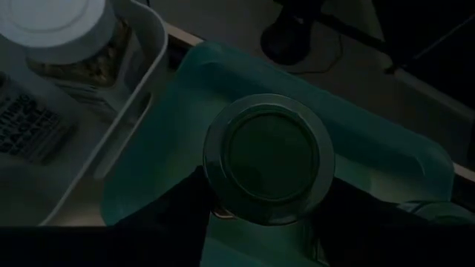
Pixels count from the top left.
**Question:** What's the actual width across the lid located at column 269, row 158? No need to be exact.
**Answer:** 4 centimetres.

